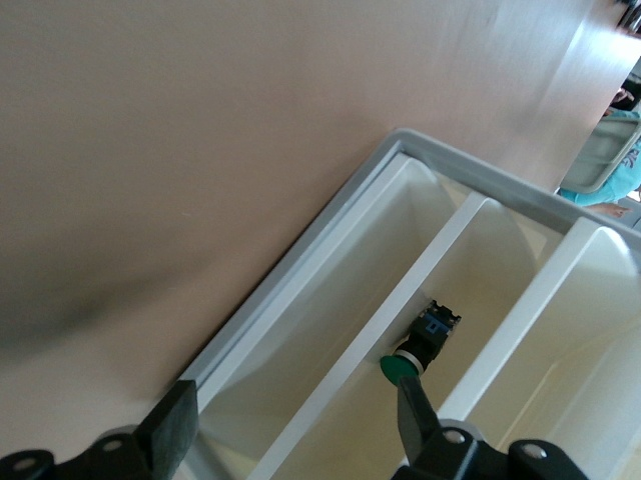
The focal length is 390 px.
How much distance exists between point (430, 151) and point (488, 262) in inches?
4.31

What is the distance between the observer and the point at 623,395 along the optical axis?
9.10 inches

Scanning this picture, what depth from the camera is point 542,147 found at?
765mm

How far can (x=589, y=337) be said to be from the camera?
0.299 m

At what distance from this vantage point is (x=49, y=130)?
13.4 centimetres

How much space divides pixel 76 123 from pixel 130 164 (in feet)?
0.088

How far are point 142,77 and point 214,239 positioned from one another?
0.099m

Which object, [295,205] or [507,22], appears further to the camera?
[507,22]

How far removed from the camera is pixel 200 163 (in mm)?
188

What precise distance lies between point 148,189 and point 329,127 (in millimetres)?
118

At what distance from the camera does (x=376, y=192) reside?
0.282m

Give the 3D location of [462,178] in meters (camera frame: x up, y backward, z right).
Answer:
(0.047, -0.273, 0.098)

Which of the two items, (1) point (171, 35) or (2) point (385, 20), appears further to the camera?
(2) point (385, 20)

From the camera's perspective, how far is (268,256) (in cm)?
27.5

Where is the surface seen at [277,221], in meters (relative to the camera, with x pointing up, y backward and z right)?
(0.015, -0.259, -0.030)

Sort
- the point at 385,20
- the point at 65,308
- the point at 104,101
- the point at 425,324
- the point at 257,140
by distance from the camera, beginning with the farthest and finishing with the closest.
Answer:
the point at 425,324
the point at 385,20
the point at 257,140
the point at 65,308
the point at 104,101

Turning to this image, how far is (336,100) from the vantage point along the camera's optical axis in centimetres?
23.4

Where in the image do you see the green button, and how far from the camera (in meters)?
[421, 345], 0.310 meters
